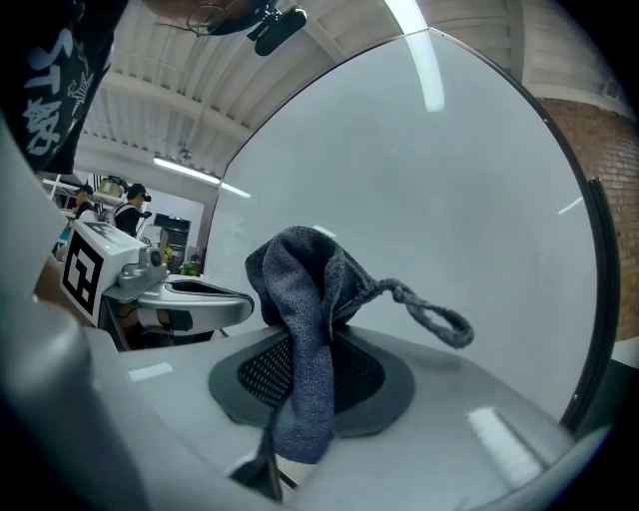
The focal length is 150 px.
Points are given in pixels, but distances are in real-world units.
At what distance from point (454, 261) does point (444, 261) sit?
1.2cm

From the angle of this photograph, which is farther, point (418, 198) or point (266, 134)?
point (266, 134)

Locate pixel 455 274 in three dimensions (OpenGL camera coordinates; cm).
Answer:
(16.4, -2.7, -13.8)

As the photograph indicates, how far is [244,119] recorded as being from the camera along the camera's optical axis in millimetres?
1435

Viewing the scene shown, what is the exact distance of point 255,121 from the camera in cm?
148.8

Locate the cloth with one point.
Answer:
(301, 320)

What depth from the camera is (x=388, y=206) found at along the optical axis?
0.648 feet

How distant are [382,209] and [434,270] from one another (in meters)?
0.109

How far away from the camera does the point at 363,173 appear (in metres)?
0.224

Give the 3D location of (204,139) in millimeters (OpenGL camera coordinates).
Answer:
(-1675, 1701, -1640)

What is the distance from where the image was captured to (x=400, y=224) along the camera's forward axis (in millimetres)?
189

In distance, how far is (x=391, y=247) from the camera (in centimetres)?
19.7

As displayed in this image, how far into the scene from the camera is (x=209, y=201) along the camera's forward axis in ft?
9.543

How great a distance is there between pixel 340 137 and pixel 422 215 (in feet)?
0.723

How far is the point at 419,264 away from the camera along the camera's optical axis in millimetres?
170

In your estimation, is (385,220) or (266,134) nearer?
(385,220)

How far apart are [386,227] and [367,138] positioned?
0.166m
